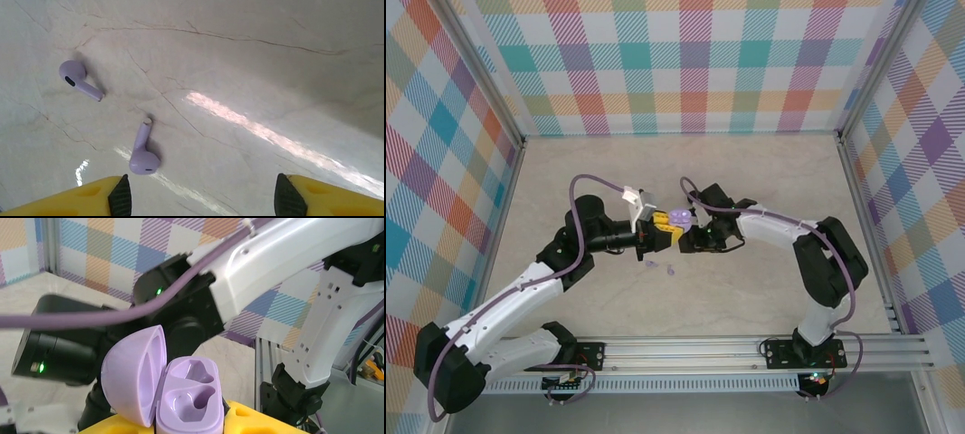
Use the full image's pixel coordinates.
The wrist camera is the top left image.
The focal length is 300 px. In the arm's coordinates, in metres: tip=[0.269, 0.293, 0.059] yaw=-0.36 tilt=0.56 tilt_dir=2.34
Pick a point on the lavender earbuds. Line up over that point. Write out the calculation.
Lavender earbuds: pixel (143, 149)
Where the gripper would land: (254, 135)
Gap right in the picture ~ -0.064 m
Gap up in the picture ~ -0.021 m
Picture right, in the arm's axes = (cos(yaw), sin(yaw)) = (cos(-0.36), sin(-0.36)) = (0.936, -0.352)
Picture up, in the arm's axes = (-sin(yaw), cos(yaw)) = (0.352, 0.936)
Move = gap right * picture right + gap up * picture up = -0.064 * (0.936, -0.352) + (-0.021) * (0.352, 0.936) = (-0.067, 0.003) m
Target = tip + move = (0.269, 0.293) + (-0.067, 0.003) = (0.202, 0.296) m
Length of the move = sqrt((-0.067)**2 + 0.003**2) = 0.067 m
Already lined up (within 0.02 m)? 0.067 >= 0.02, so no
